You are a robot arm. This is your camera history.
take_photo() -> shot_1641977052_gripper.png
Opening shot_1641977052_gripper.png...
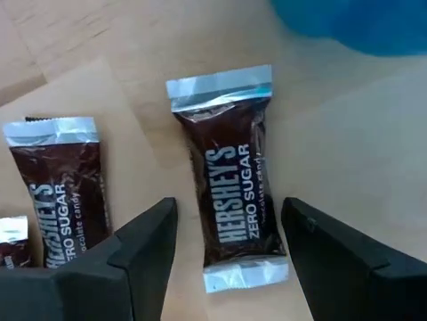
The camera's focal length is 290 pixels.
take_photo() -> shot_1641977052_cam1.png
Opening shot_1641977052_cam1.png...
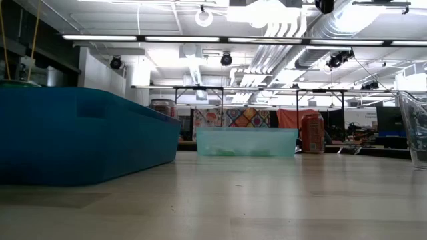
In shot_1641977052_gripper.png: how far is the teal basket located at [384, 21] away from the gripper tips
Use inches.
3.1 in
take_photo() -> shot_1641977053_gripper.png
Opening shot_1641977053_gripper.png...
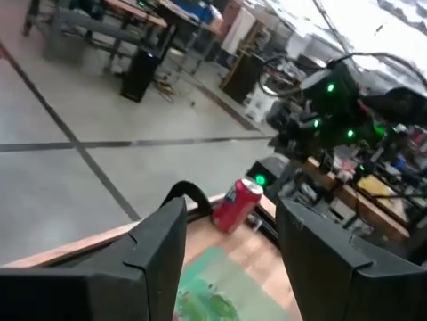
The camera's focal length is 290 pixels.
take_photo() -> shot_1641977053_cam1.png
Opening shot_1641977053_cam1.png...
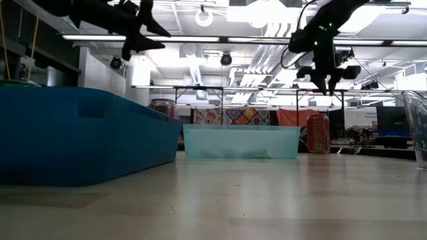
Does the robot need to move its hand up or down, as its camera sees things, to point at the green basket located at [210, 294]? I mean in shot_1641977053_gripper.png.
down
